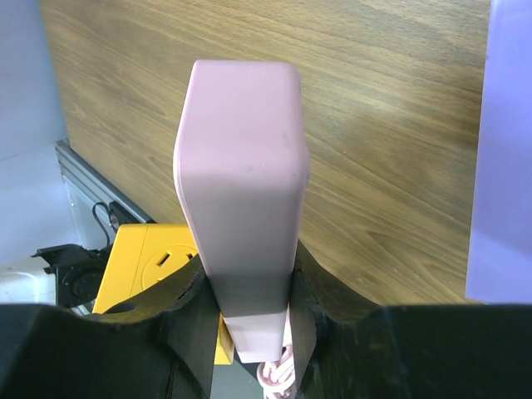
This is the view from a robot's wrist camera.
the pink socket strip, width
The pink socket strip is roughly 2.9 centimetres across.
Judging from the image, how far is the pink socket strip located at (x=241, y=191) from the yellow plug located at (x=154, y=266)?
As the crow flies, the pink socket strip to the yellow plug is 9.9 centimetres.
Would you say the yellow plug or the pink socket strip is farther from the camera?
As for the yellow plug and the pink socket strip, the farther away is the yellow plug.
